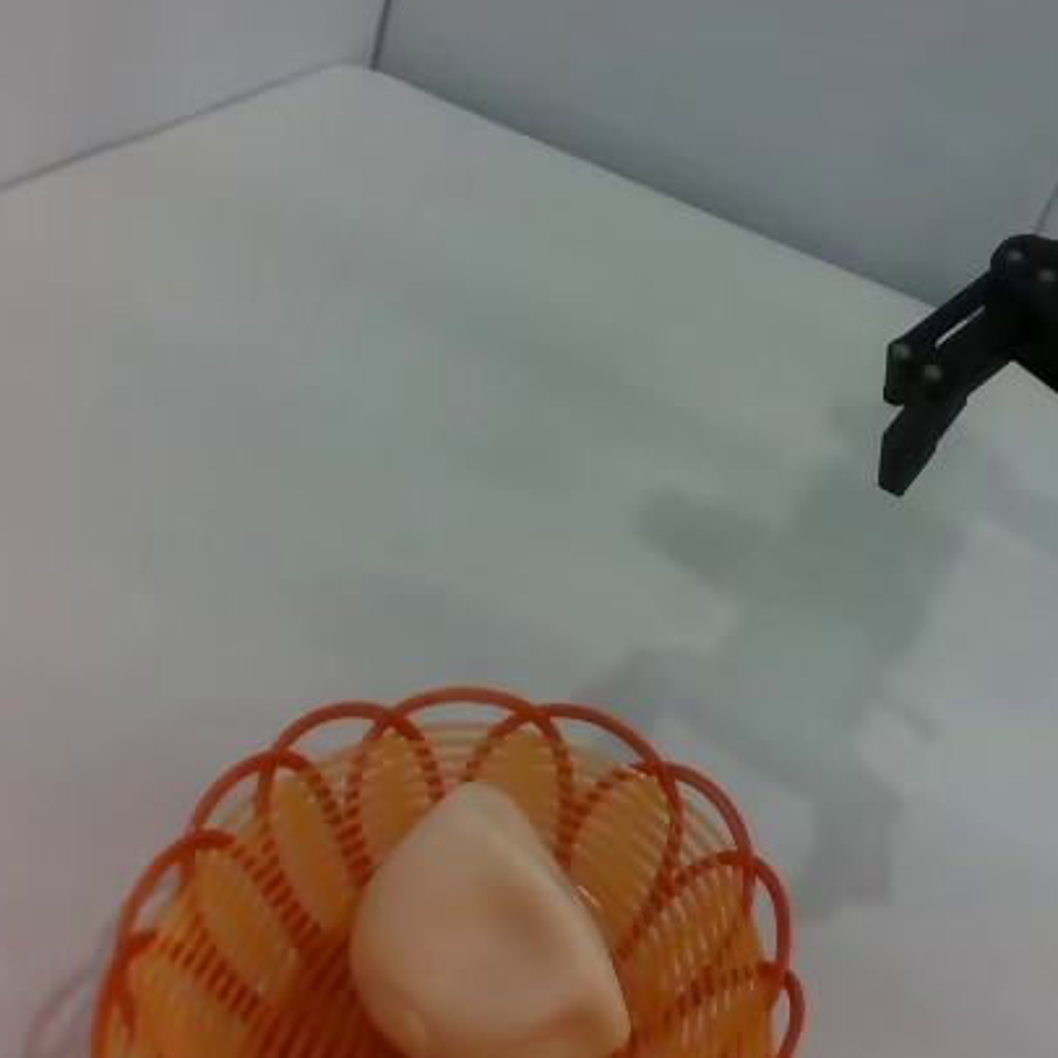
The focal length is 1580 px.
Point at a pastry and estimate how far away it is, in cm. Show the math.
Pixel: (483, 947)
Opposite edges: (381, 1029), (576, 891)
Size in pixels = √((576 - 381)² + (1029 - 891)²) = 239 px
Actual size ≈ 4.7 cm
Distance = focal length × actual size / size in pixels = 1580 × 4.7 / 239 = 31.1 cm
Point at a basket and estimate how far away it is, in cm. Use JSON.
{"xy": [222, 905], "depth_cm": 32.7}
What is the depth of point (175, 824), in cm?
39.2
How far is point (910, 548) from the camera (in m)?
0.635
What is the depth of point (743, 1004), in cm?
34.8
